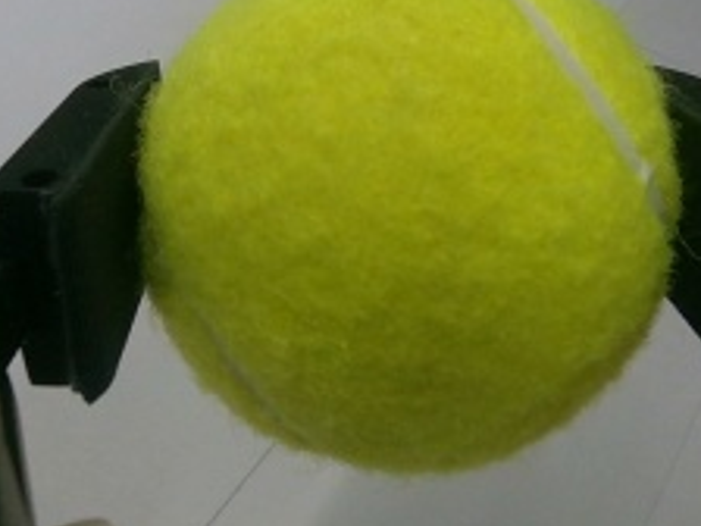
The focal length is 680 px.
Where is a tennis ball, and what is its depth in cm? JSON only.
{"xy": [408, 176], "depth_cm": 7.0}
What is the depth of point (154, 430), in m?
0.191
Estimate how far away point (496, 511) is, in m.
0.179
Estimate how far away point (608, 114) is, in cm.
7.5
